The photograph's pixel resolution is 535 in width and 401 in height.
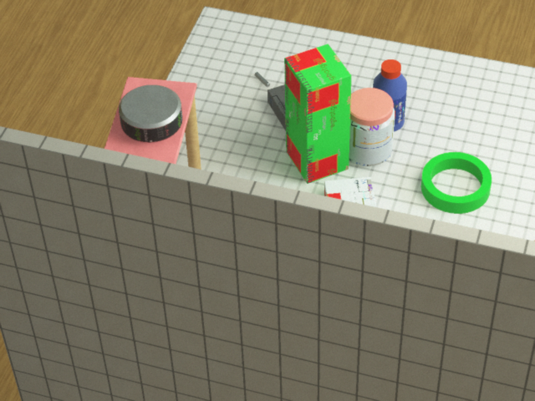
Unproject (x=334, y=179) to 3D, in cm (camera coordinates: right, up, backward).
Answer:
(10.0, 3.2, -198.6)

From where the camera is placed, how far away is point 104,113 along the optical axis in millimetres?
3319

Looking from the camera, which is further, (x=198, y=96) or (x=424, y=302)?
(x=198, y=96)

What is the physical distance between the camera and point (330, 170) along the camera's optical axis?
77.95 inches

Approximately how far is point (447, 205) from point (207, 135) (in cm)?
39.0

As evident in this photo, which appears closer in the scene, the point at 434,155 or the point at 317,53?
the point at 317,53

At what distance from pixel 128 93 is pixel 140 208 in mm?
403

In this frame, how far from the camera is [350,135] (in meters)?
1.963

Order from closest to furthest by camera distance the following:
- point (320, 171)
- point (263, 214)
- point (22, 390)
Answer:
point (263, 214), point (22, 390), point (320, 171)

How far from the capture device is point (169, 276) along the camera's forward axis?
4.992 ft

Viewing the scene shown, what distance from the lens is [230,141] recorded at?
2.043 meters

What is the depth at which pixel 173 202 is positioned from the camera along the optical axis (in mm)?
1420

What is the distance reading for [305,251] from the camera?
1413 mm

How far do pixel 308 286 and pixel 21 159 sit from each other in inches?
13.47

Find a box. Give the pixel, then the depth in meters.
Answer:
(318, 113), 1.879 meters

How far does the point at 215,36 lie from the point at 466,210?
54.6 centimetres

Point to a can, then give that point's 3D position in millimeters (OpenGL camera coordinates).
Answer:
[150, 114], at (-156, 116, -1785)

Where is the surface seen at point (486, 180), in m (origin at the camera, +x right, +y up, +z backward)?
(0.319, 0.029, -1.944)

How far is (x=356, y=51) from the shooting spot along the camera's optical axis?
2.172 metres
